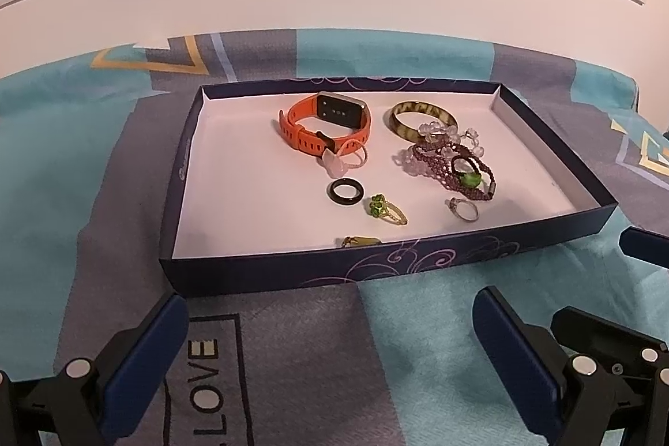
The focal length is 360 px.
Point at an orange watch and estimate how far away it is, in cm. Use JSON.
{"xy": [331, 107], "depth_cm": 28.7}
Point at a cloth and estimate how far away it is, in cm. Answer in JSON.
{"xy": [376, 443], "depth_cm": 12.1}
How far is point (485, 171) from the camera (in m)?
0.246
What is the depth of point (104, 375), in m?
0.061
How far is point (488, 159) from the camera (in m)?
0.275
